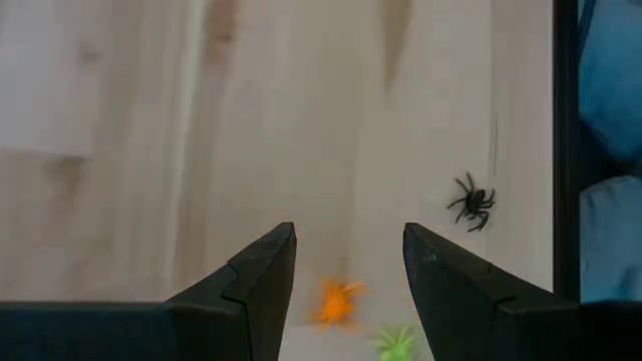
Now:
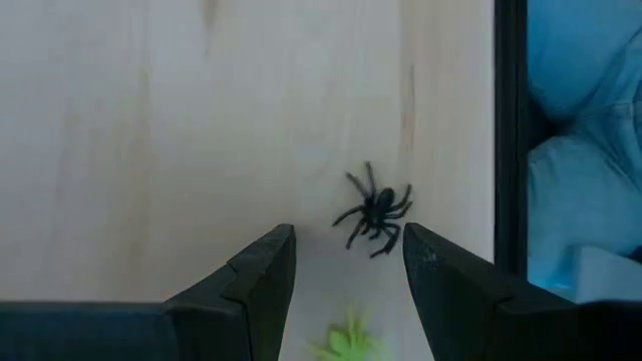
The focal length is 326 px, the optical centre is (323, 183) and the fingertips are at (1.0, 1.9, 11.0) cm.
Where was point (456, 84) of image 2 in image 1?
[526, 127]
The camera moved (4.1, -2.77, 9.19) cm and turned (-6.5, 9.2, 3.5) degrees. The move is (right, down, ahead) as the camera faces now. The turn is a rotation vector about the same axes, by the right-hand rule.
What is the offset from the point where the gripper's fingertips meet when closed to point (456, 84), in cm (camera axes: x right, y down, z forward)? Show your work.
In image 1: (526, 127)
Lens distortion: small
Corrected for the turn = (526, 127) rotated by (6.5, -9.2, -3.5) degrees = (459, 84)
Disparity in x = 459 − 456 = 3 px, too small to triangulate
Depth by eye ≈ 14.8 cm
Right of the camera = (x − centre x) × depth ÷ focal length = (456 − 323) × 14.8 ÷ 326 = 6.0 cm
Down from the camera = (y − centre y) × depth ÷ focal length = (84 − 183) × 14.8 ÷ 326 = -4.5 cm
Offset = (right, down, depth) − fingertips = (6.0, -4.5, 14.8) − (1.0, 1.9, 11.0) = (5.0, -6.4, 3.8) cm
Between the fingers? no
